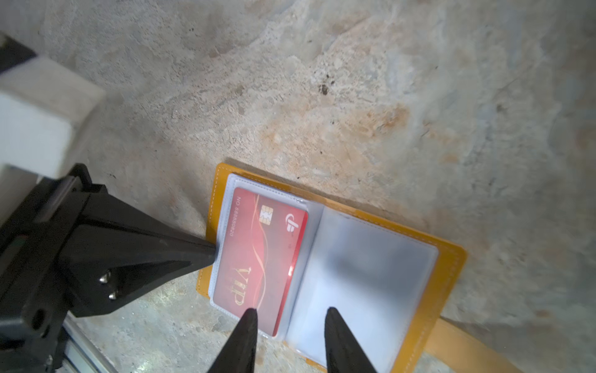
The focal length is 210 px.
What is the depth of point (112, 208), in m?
0.13
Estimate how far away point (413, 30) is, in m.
0.11
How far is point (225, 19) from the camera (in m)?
0.15
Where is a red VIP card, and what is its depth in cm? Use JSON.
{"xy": [265, 224], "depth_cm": 13.8}
